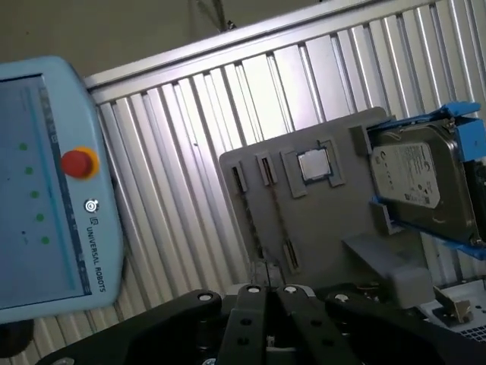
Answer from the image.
* **width across the small square processor chip at column 313, row 163:** 0.034 m
* **viewer distance to the red stop button at column 80, row 162:** 0.319 m
* **distance from camera to the ribbed table at column 190, row 136:** 0.367 m
